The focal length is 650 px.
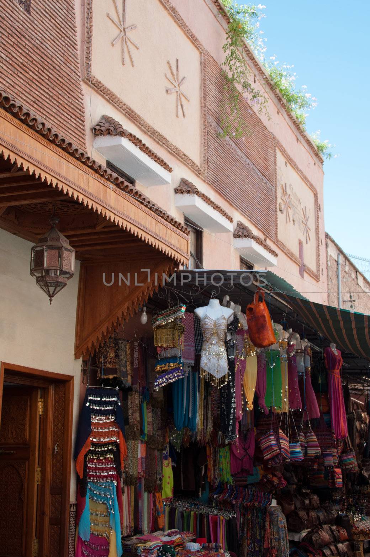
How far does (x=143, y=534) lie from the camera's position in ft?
24.8

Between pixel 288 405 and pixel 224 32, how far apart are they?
7.11m

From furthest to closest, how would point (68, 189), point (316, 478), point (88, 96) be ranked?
1. point (316, 478)
2. point (88, 96)
3. point (68, 189)

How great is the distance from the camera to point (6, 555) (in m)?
6.28

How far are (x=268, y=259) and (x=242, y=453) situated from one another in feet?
14.8

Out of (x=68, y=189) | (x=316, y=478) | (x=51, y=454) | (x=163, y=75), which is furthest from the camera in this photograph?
(x=316, y=478)

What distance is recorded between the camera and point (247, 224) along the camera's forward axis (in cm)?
1242

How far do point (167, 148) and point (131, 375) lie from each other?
366 cm

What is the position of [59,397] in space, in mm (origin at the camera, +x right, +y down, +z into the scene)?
(-1272, 1203, 6565)

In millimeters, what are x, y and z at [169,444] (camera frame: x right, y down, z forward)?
(-201, 2100, 8214)

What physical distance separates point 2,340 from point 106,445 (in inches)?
68.7

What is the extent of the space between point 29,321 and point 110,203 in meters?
1.47

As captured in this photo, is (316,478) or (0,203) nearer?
(0,203)

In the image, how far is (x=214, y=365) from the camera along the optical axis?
6955 mm

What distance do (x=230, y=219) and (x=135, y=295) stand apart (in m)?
4.83

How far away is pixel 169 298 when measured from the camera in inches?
313

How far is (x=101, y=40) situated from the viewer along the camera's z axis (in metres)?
7.92

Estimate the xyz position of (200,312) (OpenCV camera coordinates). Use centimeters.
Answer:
(17, 38, 709)

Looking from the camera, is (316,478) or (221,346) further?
(316,478)

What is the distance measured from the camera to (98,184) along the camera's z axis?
5216 millimetres

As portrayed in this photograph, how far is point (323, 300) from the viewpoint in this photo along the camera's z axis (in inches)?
688

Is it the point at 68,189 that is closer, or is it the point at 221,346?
the point at 68,189

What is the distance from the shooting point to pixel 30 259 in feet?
19.3
